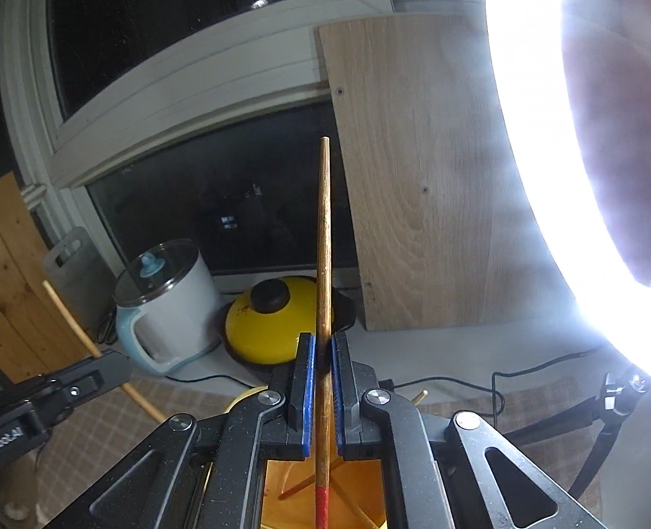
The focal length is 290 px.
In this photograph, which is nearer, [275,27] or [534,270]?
[275,27]

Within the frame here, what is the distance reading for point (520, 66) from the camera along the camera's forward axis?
0.070m

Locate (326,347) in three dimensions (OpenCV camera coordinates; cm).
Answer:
(0.1, 3.5, 11.8)

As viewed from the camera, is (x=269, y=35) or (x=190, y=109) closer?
(x=269, y=35)

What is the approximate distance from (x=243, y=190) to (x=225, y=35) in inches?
10.29

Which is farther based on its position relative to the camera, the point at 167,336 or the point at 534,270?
the point at 167,336

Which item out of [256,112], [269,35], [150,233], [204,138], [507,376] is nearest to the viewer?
[269,35]

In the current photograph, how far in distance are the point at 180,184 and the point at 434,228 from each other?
0.436 meters

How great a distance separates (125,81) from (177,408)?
511 mm

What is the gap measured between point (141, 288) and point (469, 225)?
1.507 ft

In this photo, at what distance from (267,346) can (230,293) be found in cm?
26.3

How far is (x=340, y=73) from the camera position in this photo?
0.260 metres

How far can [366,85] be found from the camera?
0.263 m

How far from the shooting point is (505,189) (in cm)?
28.6

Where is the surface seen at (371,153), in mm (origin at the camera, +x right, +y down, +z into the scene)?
(51, -122, 300)

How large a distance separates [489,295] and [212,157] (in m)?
0.478

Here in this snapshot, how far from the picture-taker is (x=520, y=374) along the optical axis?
29.9 cm

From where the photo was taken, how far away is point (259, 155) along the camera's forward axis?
424 millimetres

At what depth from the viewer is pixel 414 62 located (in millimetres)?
239

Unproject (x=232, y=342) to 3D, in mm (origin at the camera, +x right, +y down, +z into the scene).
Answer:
(-119, 99, 347)

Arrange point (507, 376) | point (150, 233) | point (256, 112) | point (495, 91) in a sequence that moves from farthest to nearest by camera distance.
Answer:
point (150, 233), point (256, 112), point (507, 376), point (495, 91)

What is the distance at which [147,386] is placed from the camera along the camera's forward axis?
393mm

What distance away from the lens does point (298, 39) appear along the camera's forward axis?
260 mm
